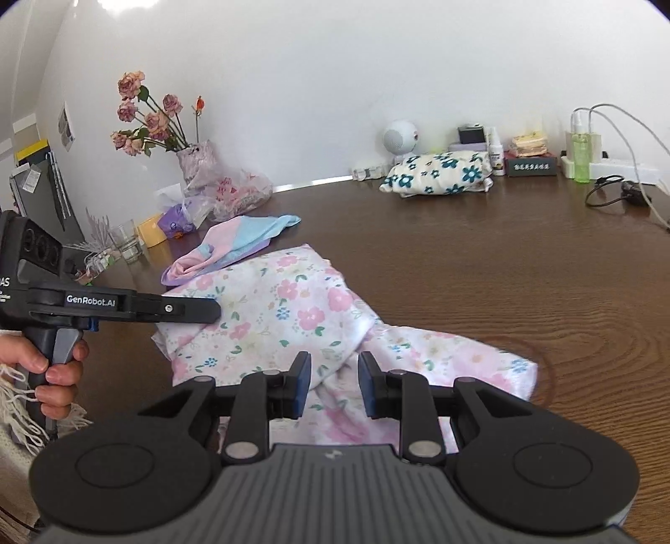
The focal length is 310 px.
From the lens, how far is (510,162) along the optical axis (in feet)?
1.602

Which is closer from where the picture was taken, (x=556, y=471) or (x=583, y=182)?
(x=556, y=471)

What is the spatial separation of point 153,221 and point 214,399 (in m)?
0.910

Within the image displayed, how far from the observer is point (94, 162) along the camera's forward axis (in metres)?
1.542

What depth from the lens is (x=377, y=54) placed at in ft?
1.882

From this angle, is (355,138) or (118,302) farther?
(355,138)

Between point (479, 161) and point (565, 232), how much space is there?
0.648ft

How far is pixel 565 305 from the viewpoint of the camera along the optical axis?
20.0 cm

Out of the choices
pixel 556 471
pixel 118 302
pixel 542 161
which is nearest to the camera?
pixel 556 471

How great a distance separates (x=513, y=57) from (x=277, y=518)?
29.34 inches

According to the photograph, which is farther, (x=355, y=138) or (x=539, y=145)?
(x=355, y=138)

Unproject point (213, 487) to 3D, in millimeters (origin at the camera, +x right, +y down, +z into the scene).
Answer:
(-22, 36, 43)

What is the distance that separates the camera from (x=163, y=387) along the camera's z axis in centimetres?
25.0

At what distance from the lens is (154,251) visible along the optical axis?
2.444 feet

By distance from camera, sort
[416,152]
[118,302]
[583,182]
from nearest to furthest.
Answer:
[118,302] < [583,182] < [416,152]

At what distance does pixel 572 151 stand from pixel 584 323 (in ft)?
1.401

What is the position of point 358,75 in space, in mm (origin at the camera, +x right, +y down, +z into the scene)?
(55, -496, 625)

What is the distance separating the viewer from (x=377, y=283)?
309 millimetres

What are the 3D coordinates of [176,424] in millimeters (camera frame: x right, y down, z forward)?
(-36, 32, 59)

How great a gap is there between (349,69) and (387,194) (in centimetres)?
35.7

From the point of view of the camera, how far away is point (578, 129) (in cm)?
36.4

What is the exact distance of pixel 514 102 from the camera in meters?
0.497

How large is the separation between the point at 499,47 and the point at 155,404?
748 millimetres
